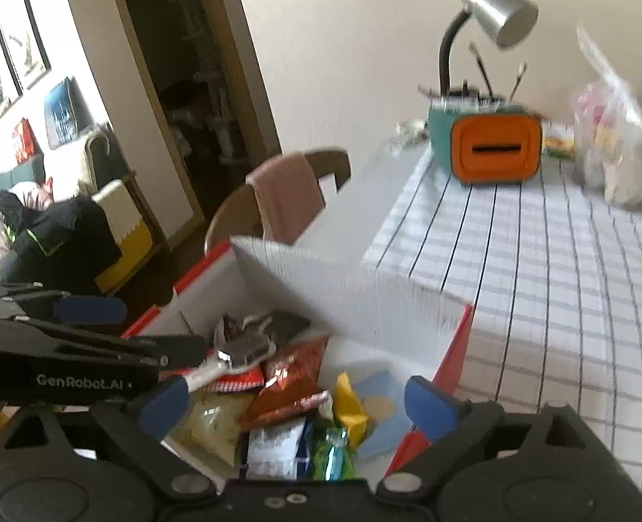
dist point (397,166) to point (427,282)? I need it in cm. A rough figure will do.
about 35 cm

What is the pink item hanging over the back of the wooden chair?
A piece of cloth, possibly a towel

Point (314,393) and the green wrapper near (328,455): distance? I need it in cm. A rough figure will do.
about 5 cm

distance from camera to point (427,282)? I need it in cm. A rough figure will do.
about 45 cm

Tell me how far into the scene the green wrapper near (328,455) sits, measured from the camera. I need it in cm. A rough figure will do.
about 26 cm

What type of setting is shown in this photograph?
An indoor living space

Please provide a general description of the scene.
An open cardboard box holding an assortment of colourful packets sits in front of dark gripper jaws with blue pads. Beside it is a table bearing a lamp and a clear plastic bag, with a chair drawn up to it. Seating with cushions and dark fabric is visible in the background on the left.

